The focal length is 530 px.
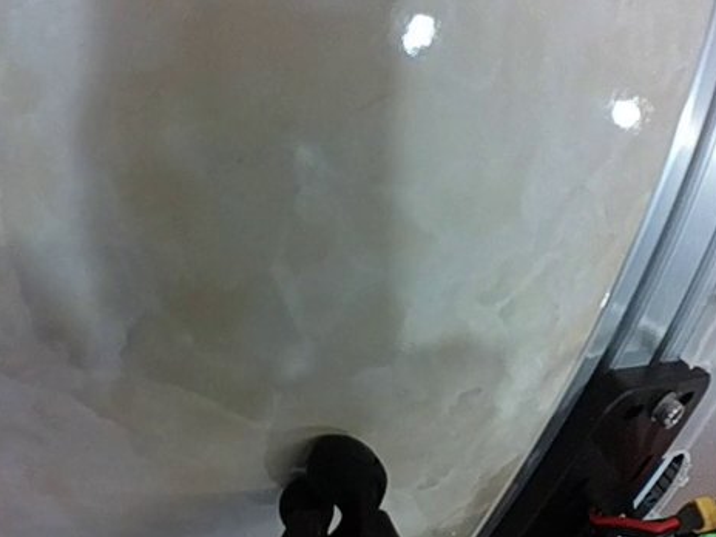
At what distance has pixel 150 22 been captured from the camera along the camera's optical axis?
2.34 inches

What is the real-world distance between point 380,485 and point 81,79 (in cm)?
9.6

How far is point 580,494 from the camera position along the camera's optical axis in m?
0.168

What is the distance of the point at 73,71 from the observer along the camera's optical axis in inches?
2.30

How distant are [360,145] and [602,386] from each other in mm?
104

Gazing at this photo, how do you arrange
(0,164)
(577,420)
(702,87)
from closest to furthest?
(0,164) → (702,87) → (577,420)

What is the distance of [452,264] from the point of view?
98 mm

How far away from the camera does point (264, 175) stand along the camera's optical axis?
0.249 feet

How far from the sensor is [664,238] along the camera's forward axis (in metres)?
0.124

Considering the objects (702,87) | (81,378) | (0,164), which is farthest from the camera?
(702,87)

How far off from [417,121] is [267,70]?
0.083ft

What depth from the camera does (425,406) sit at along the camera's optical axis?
116 millimetres

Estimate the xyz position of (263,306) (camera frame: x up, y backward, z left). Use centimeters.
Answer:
(-0.6, -8.7, 1.6)

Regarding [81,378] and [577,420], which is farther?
[577,420]

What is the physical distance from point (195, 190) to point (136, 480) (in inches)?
2.52

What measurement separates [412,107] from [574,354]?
84 millimetres

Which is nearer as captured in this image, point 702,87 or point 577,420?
point 702,87

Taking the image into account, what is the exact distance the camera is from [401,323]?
10.0 cm

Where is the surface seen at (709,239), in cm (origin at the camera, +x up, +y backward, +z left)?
(0.8, -13.2, -10.4)

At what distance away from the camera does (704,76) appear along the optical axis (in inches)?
3.96

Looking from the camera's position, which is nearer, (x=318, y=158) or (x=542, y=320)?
(x=318, y=158)

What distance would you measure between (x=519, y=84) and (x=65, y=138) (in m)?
0.072

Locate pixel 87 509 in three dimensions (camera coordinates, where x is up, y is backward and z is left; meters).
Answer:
(-0.053, -0.096, 0.059)
